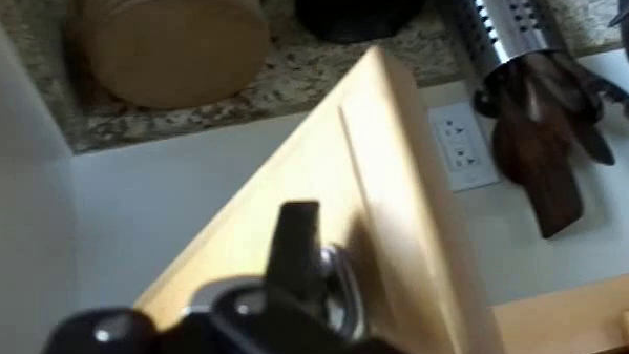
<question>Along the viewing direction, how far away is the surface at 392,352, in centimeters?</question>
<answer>Around 9.7 cm.</answer>
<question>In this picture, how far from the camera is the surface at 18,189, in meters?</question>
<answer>Around 0.677 m.</answer>
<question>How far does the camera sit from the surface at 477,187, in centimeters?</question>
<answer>Around 84.7 cm.</answer>
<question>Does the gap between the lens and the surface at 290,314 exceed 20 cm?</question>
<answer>No.</answer>
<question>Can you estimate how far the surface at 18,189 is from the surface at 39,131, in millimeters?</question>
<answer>Around 112 mm.</answer>
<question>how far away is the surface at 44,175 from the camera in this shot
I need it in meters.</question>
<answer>Around 0.759 m.</answer>
